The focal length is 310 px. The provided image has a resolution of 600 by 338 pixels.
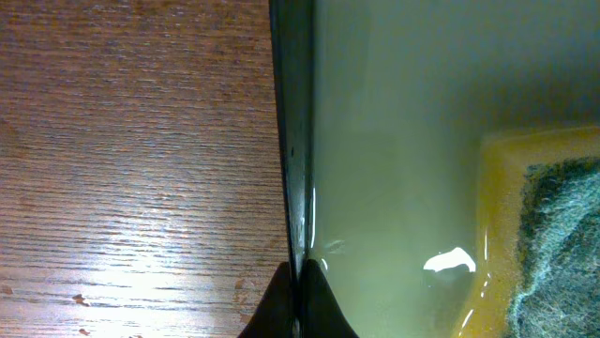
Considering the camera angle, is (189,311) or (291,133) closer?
(291,133)

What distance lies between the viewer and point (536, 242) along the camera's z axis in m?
0.11

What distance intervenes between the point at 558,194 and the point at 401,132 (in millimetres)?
58

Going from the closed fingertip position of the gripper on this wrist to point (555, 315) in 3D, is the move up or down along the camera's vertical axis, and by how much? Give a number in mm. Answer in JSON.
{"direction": "down", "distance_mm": 23}

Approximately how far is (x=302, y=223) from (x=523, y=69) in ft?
0.28

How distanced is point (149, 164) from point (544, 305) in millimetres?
157

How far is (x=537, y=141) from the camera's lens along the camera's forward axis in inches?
3.87

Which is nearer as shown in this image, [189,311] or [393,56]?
[393,56]

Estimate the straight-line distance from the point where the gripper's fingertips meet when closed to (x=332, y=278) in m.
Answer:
0.03

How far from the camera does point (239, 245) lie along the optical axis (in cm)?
11.8

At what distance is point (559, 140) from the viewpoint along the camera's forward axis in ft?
0.32

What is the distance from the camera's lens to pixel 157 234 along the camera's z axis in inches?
4.60

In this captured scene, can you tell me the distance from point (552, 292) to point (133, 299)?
168 millimetres

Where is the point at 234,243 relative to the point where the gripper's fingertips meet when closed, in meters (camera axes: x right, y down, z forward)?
(-0.025, -0.005, 0.022)

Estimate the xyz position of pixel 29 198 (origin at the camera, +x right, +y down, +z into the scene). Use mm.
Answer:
(-101, 11, 112)

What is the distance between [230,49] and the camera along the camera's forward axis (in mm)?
92

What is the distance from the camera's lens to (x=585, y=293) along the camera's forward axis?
11.4 centimetres

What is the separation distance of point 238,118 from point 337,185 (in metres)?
0.04

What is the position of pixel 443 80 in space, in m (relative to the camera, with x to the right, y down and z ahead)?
(0.043, -0.027, 0.091)

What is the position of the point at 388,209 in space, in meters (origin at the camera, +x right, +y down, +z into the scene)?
(0.031, 0.014, 0.108)

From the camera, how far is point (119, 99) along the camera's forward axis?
0.10 m

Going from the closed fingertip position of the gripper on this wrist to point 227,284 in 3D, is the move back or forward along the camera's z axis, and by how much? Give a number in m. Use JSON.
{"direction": "forward", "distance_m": 0.030}

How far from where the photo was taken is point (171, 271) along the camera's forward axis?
0.12 metres

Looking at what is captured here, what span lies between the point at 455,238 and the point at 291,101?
0.255 ft

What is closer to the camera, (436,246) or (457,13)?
(457,13)
